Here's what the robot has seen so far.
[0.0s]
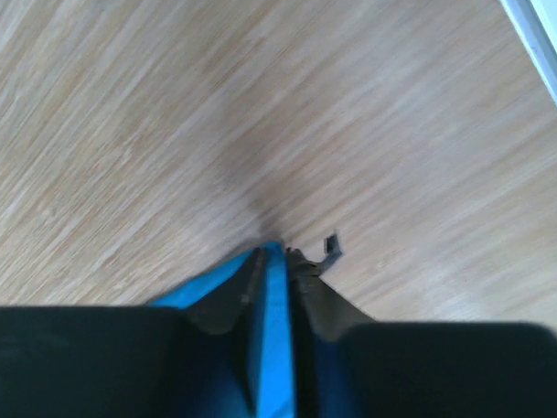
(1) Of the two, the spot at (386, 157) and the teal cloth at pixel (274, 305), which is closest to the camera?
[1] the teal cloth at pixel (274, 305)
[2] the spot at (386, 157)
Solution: 2
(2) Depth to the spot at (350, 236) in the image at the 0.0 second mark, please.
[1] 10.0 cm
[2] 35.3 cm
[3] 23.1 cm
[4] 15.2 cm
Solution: 4
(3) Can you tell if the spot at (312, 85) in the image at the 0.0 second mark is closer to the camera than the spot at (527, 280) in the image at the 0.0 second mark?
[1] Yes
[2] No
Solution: 1
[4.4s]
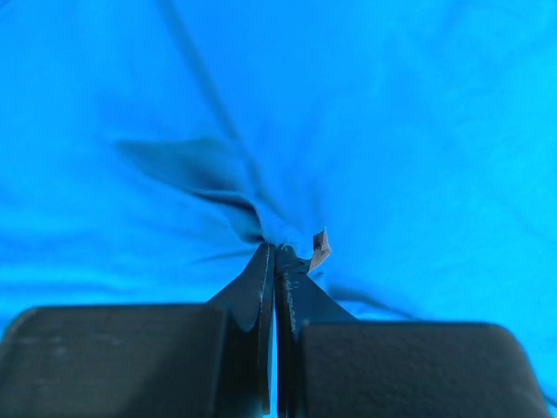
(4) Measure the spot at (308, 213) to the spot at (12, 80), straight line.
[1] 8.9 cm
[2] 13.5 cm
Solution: 2
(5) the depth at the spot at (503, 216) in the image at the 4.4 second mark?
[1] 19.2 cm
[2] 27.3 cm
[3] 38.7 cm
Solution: 1
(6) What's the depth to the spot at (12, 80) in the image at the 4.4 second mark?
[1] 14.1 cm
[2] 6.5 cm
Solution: 1
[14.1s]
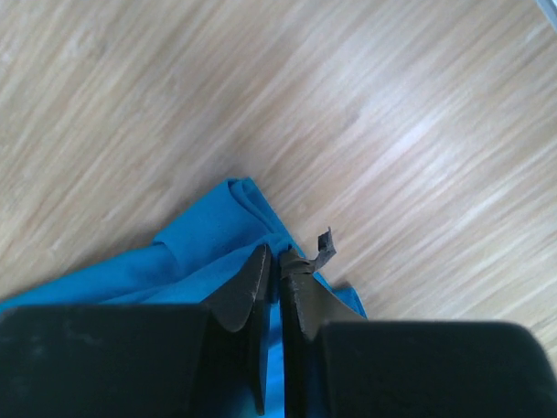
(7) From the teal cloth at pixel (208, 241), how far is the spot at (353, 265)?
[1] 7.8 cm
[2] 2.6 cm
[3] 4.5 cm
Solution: 1
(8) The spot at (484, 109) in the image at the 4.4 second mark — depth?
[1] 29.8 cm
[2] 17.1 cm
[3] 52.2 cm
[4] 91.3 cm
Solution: 2
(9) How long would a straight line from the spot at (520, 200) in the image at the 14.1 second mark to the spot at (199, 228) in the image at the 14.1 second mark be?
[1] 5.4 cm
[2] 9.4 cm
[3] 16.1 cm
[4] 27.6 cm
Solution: 3
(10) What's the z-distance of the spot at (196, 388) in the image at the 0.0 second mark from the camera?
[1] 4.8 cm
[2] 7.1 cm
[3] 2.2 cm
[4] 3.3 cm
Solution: 1
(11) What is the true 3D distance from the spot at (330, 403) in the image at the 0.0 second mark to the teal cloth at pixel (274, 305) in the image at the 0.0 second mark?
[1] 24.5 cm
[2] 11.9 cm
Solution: 2
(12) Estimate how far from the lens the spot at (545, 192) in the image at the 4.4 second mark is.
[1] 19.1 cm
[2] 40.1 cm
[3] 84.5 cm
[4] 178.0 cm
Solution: 1
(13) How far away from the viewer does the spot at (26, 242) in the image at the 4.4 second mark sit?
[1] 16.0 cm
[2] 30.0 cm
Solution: 1
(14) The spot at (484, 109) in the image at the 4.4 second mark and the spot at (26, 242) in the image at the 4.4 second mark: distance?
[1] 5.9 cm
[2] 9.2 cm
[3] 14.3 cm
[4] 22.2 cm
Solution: 4
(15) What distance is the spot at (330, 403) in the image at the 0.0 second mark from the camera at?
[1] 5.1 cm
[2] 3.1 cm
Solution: 1
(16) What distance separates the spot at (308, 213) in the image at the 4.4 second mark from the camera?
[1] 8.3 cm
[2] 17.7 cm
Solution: 2
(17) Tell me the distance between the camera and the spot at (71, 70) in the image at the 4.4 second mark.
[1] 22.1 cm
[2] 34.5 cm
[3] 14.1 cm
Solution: 3
